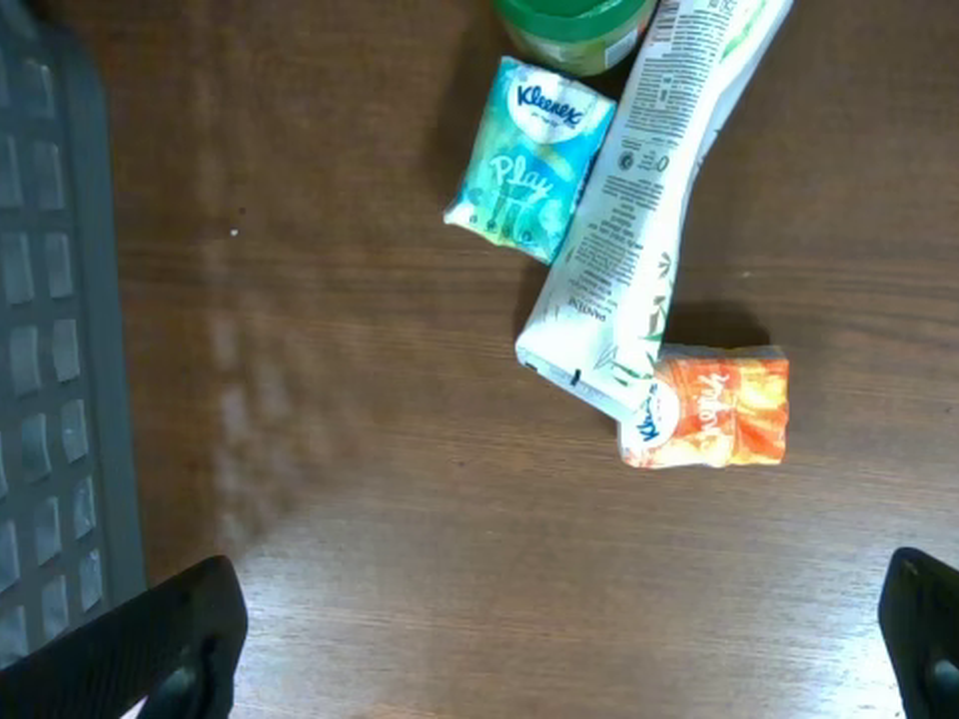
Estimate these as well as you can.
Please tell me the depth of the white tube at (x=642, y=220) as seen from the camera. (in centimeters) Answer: 25.6cm.
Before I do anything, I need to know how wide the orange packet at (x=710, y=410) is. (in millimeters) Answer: 60mm.
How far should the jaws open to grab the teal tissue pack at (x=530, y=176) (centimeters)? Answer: 4.8cm.
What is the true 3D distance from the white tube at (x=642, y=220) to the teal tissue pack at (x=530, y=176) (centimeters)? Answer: 5.1cm.
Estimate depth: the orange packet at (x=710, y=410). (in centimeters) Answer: 29.1cm.
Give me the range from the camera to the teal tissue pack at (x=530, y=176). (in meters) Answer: 0.269m.
